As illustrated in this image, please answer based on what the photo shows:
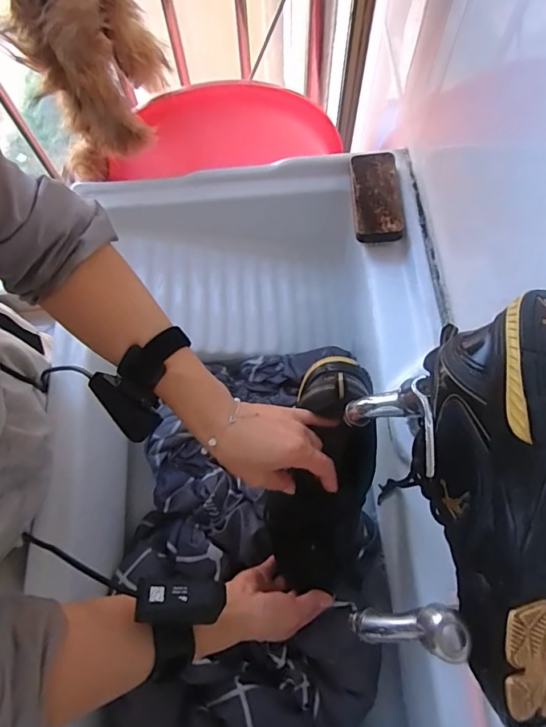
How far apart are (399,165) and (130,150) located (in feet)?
1.32

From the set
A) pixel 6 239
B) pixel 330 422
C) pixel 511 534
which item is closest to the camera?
pixel 511 534

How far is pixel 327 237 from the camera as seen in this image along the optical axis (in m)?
0.72

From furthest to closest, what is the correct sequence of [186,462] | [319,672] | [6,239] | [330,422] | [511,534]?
1. [186,462]
2. [319,672]
3. [330,422]
4. [6,239]
5. [511,534]

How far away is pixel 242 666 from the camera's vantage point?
0.55 m

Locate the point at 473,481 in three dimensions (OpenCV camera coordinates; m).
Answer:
(0.124, 0.073, 0.282)

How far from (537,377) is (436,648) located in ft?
0.56

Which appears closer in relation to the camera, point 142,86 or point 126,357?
point 126,357

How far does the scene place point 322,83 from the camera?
0.86m

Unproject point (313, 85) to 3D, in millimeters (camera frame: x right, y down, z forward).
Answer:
(77, -537, 867)

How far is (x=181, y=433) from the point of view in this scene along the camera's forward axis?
64.1 cm

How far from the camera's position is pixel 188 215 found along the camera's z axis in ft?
2.31

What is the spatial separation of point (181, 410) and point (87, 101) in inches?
19.45

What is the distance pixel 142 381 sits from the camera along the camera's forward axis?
1.269 ft

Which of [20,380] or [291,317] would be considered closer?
[20,380]

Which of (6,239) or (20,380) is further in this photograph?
(20,380)

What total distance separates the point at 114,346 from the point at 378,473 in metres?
0.38

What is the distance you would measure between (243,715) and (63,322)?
464 millimetres

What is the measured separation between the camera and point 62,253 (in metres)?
0.34

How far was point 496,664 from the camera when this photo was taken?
25.1 cm

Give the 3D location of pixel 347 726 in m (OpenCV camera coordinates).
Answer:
(0.089, 0.430, 0.542)

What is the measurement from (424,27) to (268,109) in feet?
1.35

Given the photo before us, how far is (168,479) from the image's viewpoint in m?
0.63
